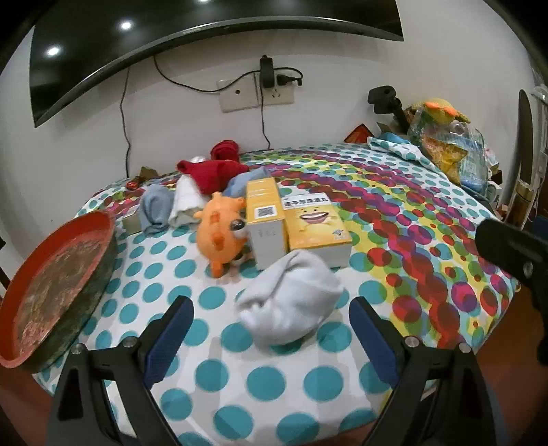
Query: What's the depth to the upright yellow box at pixel column 265, row 223?
Result: Close to 15.9 cm.
Query: What's the depth to the flat yellow box at pixel column 317, row 221?
Result: Close to 18.2 cm.
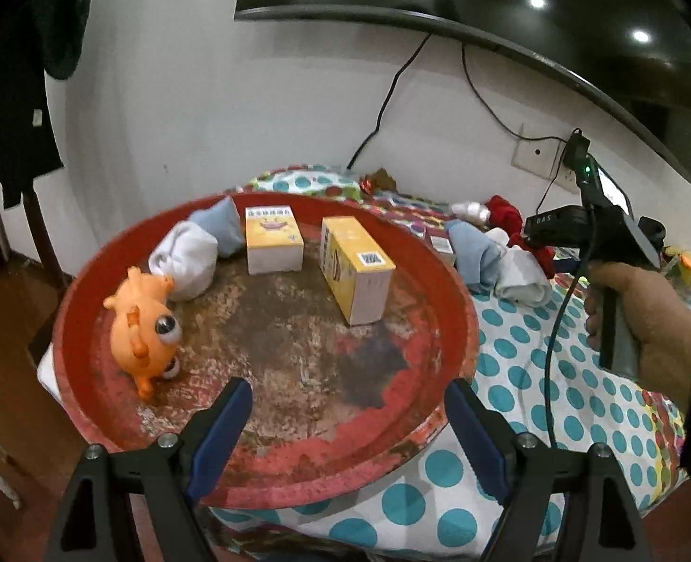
Query: What's the depth to pixel column 453, row 184?
Result: Close to 49.8 cm.
Query: What's the depth to pixel column 301, row 445?
Result: Close to 13.9 cm.
